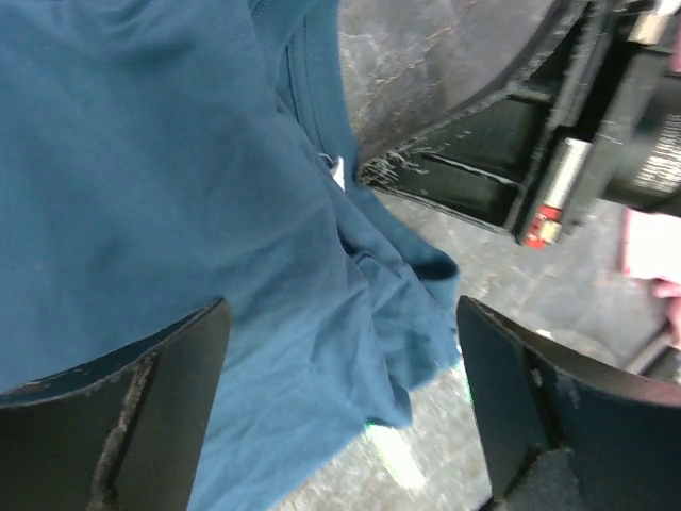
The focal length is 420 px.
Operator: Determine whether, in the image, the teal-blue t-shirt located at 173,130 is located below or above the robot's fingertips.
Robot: above
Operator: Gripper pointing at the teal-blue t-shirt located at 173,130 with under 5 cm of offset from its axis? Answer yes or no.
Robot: no
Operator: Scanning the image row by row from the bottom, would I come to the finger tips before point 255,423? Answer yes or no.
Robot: no
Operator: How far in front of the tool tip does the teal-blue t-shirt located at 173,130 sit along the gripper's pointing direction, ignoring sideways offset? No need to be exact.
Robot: 2 in
